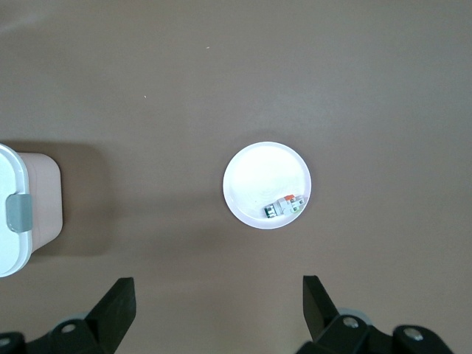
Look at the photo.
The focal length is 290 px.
**How broad is the plate at pixel (x=266, y=172)?**
approximately 18.6 cm

**please estimate depth for the plate at pixel (x=266, y=172)**
approximately 61.0 cm

